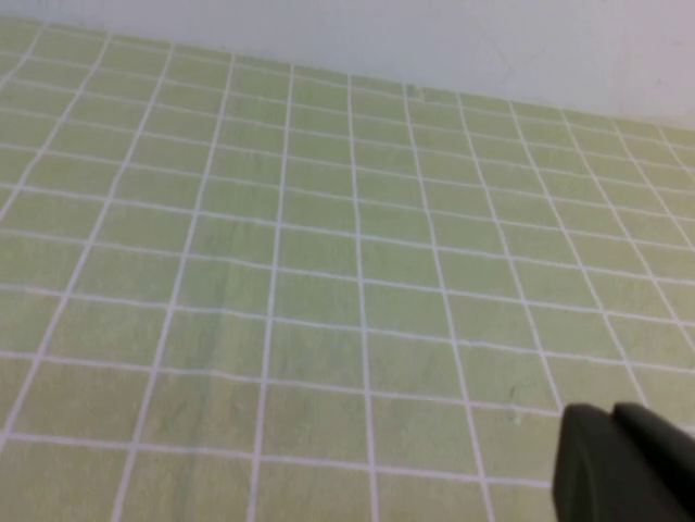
Please compute the straight-line distance between pixel (x=370, y=26) and pixel (x=626, y=70).
A. 473 mm
B. 231 mm
Answer:
B
Guess how far pixel (x=236, y=373) is from the lens.
A. 298 mm
B. 838 mm
C. 499 mm
Answer:
A
Determine whether pixel (x=475, y=77) is positioned at a distance of less than 730 mm from the camera.
A. No
B. Yes
Answer:
B
how far between pixel (x=232, y=231) and pixel (x=404, y=184)
A. 136 mm
B. 57 mm
C. 37 mm
D. 88 mm
Answer:
A
So how far is pixel (x=475, y=77) from pixel (x=140, y=207)?
A. 336 mm
B. 226 mm
Answer:
A
